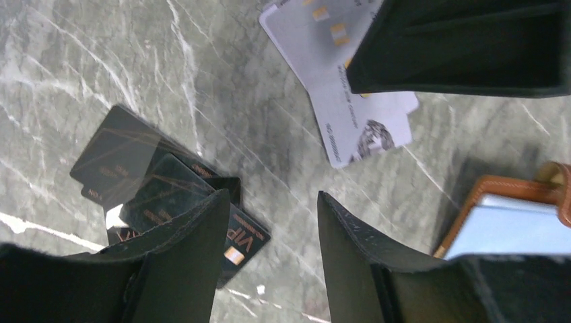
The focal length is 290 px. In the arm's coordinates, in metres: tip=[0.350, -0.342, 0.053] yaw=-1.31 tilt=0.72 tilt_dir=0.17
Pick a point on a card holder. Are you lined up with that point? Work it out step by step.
Card holder: at (546, 190)
Where the gripper would land, going straight down: (270, 179)
Error right in the image ≈ 0.171 m
Error up in the image ≈ -0.003 m
Image right, in the arm's axes = (cos(yaw), sin(yaw)) = (cos(-1.31), sin(-1.31)) = (0.258, -0.966)
Image up, in the arm's axes = (-sin(yaw), cos(yaw)) = (0.966, 0.258)
Move = error right · image right + error up · image up = 0.171 · (0.258, -0.966) + (-0.003) · (0.966, 0.258) = (0.041, -0.166) m
Target = tip + move = (0.350, -0.342) + (0.041, -0.166) = (0.391, -0.508) m
Distance to move = √(0.041² + (-0.166)²) = 0.171 m
Lined up (within 0.02 m)? 0.171 ≥ 0.02, so no
